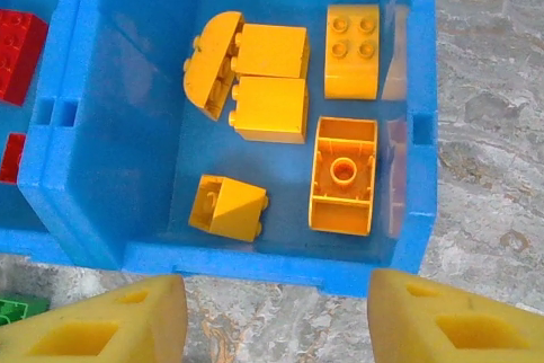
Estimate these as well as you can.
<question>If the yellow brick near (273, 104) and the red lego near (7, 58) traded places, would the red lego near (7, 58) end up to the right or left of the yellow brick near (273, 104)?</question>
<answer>Right.</answer>
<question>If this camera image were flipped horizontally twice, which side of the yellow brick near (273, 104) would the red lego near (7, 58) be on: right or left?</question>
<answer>Left.</answer>
